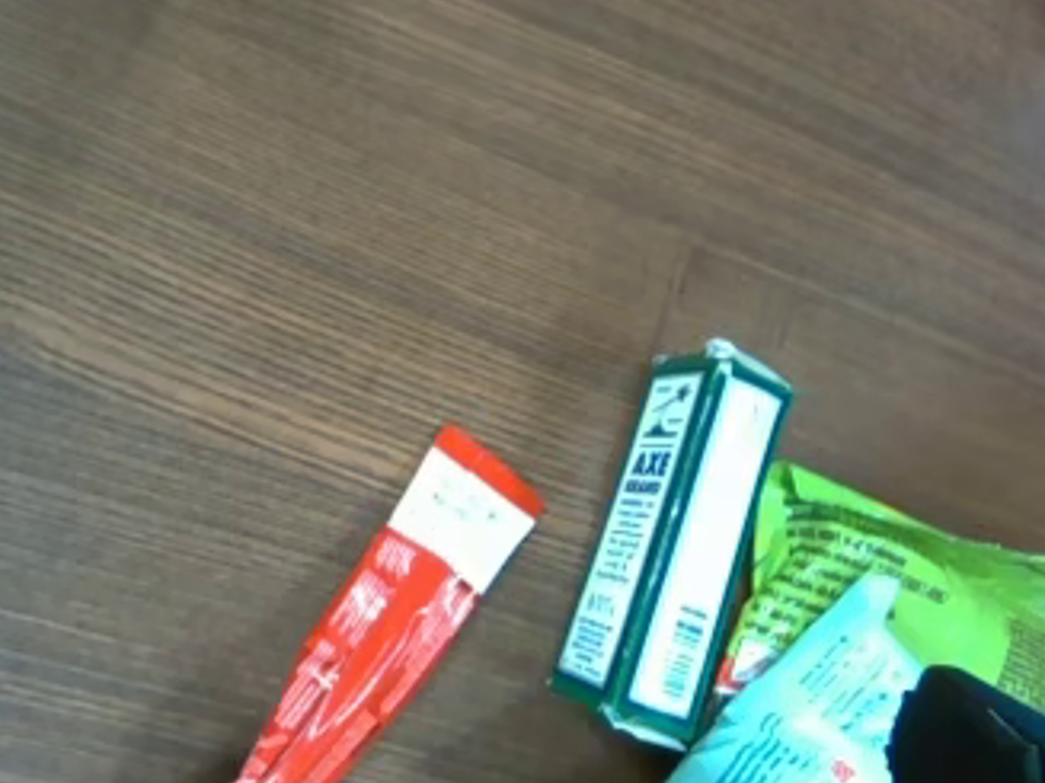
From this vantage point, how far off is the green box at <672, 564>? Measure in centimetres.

Roughly 25.2 cm from the viewpoint.

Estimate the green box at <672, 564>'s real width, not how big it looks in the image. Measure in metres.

Somewhere near 0.036 m.

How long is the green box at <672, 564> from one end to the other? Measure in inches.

Approximately 3.8 in.

